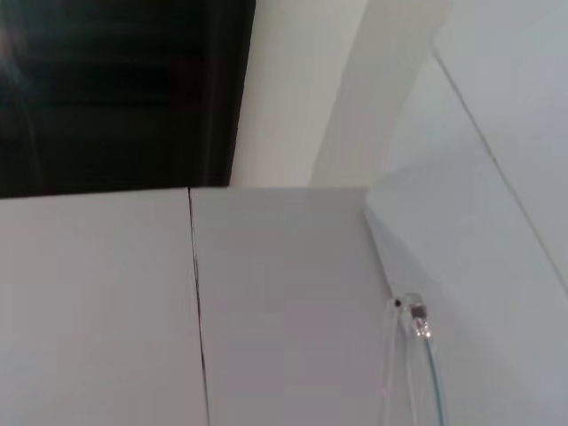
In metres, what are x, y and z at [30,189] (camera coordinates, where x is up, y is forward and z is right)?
(0.133, 2.883, -1.378)

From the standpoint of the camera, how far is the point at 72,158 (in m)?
2.738

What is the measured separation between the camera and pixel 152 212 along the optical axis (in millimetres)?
996

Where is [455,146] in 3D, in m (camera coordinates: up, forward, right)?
(0.091, 0.731, 0.224)

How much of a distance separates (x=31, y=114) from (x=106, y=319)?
1.983 metres

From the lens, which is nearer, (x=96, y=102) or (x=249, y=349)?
(x=249, y=349)

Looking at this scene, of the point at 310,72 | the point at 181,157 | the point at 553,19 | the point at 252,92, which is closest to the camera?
the point at 553,19

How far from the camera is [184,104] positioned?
2.515 m

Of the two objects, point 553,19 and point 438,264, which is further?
point 438,264

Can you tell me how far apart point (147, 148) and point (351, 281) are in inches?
77.65

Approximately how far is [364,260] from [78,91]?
193.9cm

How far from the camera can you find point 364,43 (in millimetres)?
1127

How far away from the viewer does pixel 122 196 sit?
100.6 centimetres

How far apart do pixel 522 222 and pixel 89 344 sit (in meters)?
0.662

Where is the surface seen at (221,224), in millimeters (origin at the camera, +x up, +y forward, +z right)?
(-20, 1001, -128)

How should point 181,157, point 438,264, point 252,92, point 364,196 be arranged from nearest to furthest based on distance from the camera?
point 438,264, point 364,196, point 252,92, point 181,157

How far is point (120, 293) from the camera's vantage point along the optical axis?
909mm

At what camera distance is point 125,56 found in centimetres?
234.7

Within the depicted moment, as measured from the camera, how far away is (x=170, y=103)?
2.511 metres

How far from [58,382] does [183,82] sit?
1827 mm

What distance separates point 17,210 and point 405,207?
0.681 metres

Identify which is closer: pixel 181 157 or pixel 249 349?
pixel 249 349

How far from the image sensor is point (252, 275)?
956 mm
